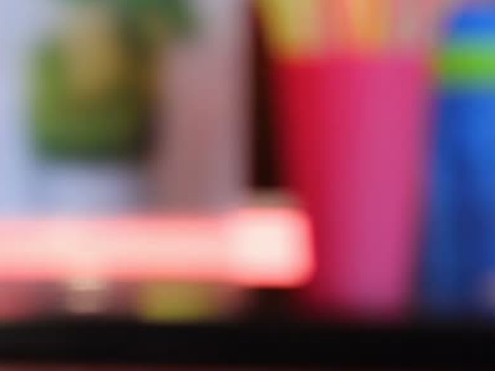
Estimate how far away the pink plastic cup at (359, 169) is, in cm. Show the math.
Edges: (351, 52), (351, 313)
True span ≈ 14.2 cm
Span in the image = 313 − 52 = 261 px
Focal length ≈ 2160 px
Depth = focal length × true span / span in the image = 2160 × 14.2 / 261 = 117.5 cm
